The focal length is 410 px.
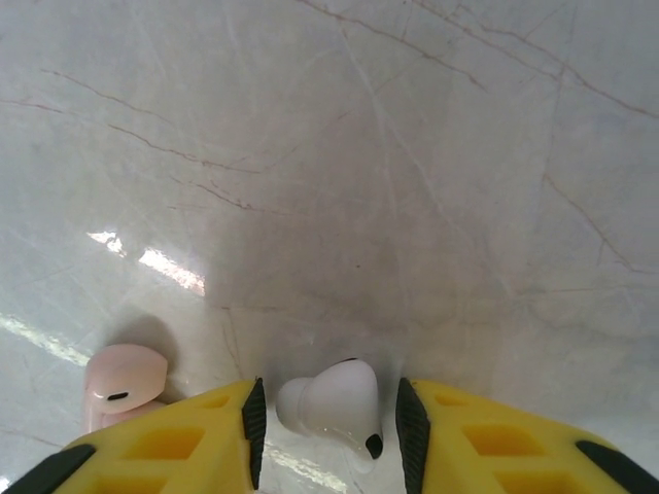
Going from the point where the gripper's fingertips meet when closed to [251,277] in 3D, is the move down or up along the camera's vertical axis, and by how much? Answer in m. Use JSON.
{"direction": "up", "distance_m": 0.029}

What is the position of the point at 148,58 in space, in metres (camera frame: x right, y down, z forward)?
(-0.031, -0.033, 0.070)

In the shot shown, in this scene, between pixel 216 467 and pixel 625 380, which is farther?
pixel 625 380

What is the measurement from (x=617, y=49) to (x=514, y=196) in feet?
0.088

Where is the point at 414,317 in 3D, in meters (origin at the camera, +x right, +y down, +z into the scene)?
(0.019, 0.014, 0.084)

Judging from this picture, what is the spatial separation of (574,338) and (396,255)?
4.1 centimetres

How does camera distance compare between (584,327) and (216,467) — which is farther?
(584,327)

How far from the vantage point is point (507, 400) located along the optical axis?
9.0 cm

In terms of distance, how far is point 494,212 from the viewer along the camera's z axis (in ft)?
0.245

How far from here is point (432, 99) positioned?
0.225ft

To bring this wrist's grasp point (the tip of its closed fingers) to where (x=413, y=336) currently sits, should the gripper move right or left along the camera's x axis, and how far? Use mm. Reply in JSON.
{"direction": "right", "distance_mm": 17}

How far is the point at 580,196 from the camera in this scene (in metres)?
0.072

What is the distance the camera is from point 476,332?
8.4 centimetres

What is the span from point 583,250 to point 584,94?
2.8 cm

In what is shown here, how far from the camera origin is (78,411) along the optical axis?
102 mm

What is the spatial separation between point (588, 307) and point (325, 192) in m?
0.057

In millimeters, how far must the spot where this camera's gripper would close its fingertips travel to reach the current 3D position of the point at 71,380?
64

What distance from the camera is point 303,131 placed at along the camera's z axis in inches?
2.84

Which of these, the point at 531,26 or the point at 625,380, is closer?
the point at 531,26

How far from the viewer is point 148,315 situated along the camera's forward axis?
0.090 meters

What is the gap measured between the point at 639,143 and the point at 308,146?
57 mm

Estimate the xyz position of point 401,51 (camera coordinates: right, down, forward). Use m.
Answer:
(0.013, -0.032, 0.066)

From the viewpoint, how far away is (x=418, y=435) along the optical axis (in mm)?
74

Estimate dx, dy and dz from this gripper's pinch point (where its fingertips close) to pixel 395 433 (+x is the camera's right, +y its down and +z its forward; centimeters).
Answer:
(1.6, 0.9, 0.4)
